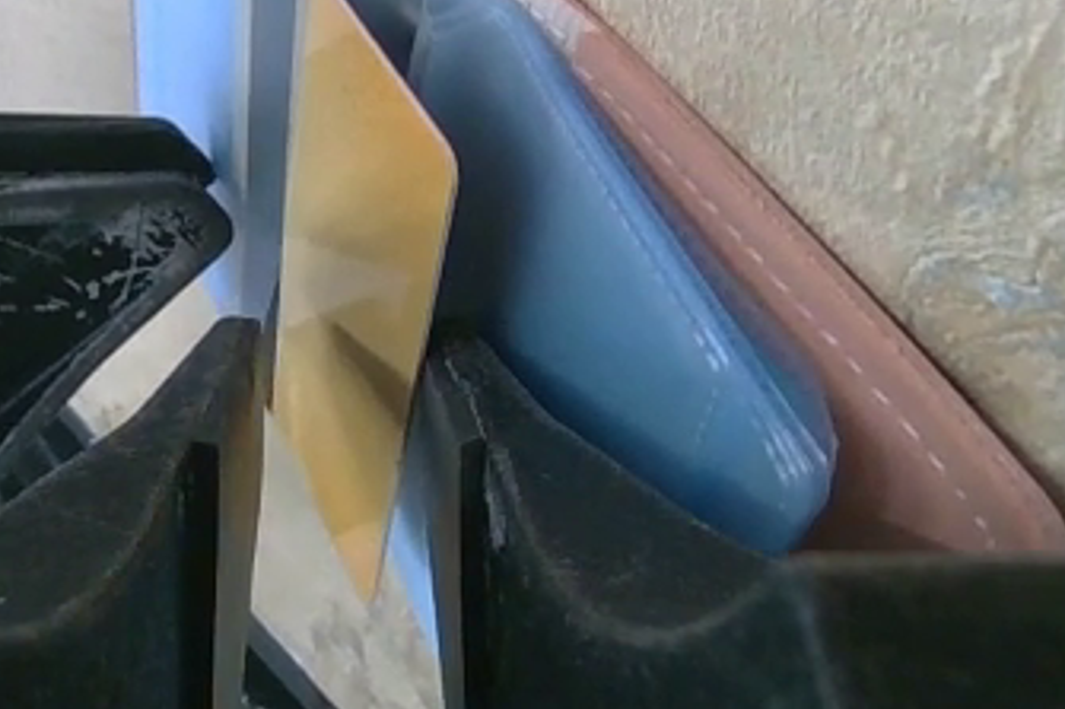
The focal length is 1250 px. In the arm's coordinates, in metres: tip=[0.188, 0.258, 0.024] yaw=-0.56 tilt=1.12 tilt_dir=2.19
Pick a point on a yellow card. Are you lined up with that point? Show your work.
Yellow card: pixel (370, 195)
Going straight down, the gripper lands at: (349, 340)
Error right in the picture ≈ 0.005 m
Error up in the picture ≈ 0.023 m
Picture right, in the arm's axes = (cos(yaw), sin(yaw)) = (cos(-0.56), sin(-0.56)) = (0.847, -0.531)
Picture up, in the arm's axes = (-sin(yaw), cos(yaw)) = (0.531, 0.847)
Move = error right × picture right + error up × picture up = 0.005 × (0.847, -0.531) + 0.023 × (0.531, 0.847) = (0.016, 0.017) m
Target = tip + move = (0.188, 0.258) + (0.016, 0.017) = (0.204, 0.275) m
Distance to move = √(0.016² + 0.017²) = 0.023 m
Lined up (within 0.02 m)? 0.023 ≥ 0.02, so no
